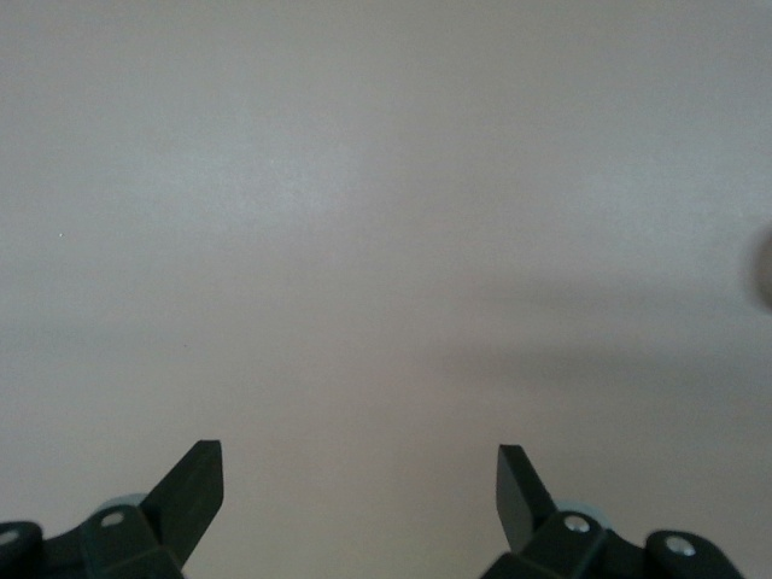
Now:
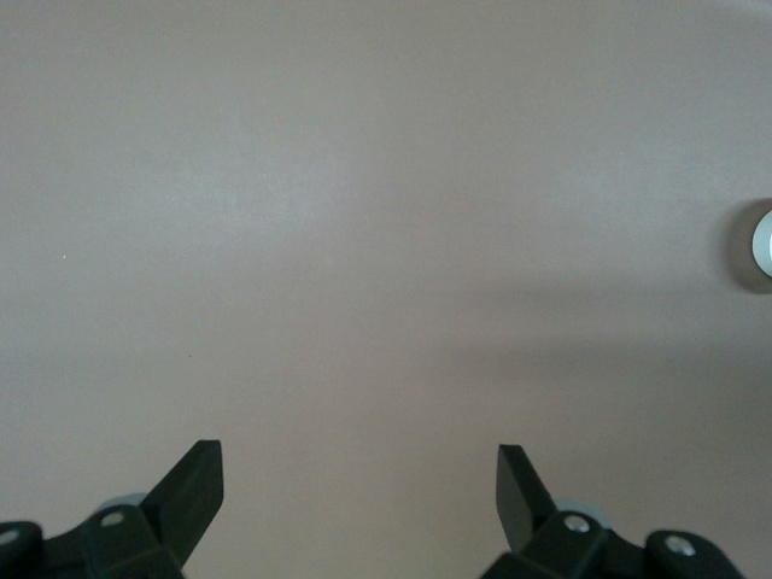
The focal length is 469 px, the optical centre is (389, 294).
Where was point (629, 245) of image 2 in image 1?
[651, 258]
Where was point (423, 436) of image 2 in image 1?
[422, 443]
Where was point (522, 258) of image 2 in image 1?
[538, 265]
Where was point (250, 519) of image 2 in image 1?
[238, 516]
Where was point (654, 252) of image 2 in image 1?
[678, 267]
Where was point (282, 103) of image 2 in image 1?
[295, 86]
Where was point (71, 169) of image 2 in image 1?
[72, 144]
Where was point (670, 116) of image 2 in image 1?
[706, 123]
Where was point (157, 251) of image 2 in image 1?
[157, 235]
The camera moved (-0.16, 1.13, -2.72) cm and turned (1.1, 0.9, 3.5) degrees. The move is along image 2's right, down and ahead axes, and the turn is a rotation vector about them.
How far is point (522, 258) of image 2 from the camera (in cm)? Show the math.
Same point in image 1: (538, 265)
Lens distortion: small
With the camera's turn undone = (538, 265) rotated by (-1.1, -0.9, -3.5) degrees = (528, 265)
Shift in y = 265 - 258 = 7 px, too small to triangulate
Estimated depth ≈ 58.9 cm
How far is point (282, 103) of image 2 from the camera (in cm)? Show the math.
Same point in image 1: (295, 86)
Lens distortion: small
With the camera's turn undone = (295, 86) rotated by (-1.1, -0.9, -3.5) degrees = (276, 102)
Shift in x = 276 - 282 = -6 px, too small to triangulate
Estimated depth ≈ 57.4 cm
